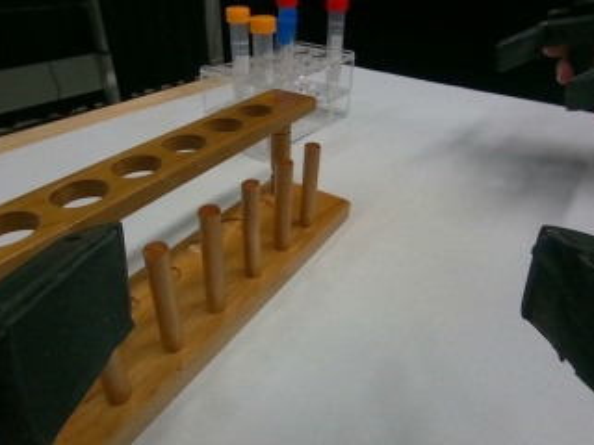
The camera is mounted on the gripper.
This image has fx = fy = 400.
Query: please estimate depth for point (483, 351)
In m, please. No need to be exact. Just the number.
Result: 0.21
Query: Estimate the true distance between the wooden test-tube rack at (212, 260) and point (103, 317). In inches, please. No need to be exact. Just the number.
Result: 4
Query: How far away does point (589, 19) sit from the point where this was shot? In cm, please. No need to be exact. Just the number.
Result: 32
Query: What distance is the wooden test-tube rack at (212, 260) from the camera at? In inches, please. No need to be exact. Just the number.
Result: 7
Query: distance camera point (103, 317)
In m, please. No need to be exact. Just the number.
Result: 0.08
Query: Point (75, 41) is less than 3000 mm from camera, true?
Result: yes
